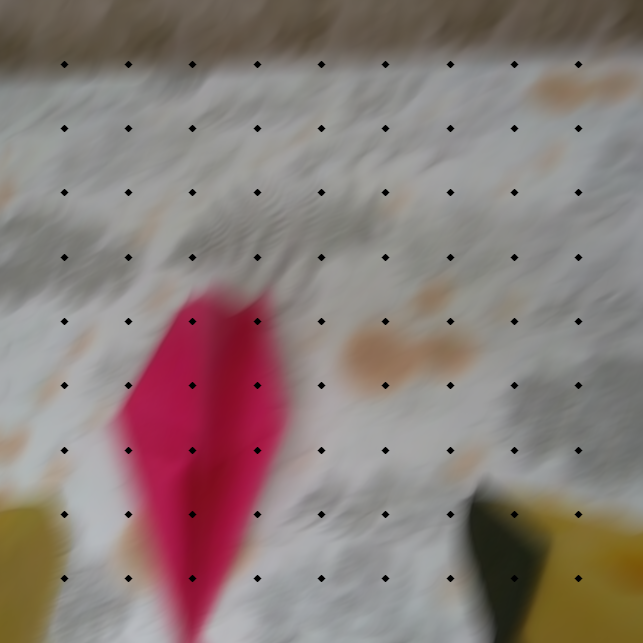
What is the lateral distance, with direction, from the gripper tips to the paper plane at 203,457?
0.031 m left
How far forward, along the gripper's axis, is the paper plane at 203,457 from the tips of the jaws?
Approximately 0.162 m
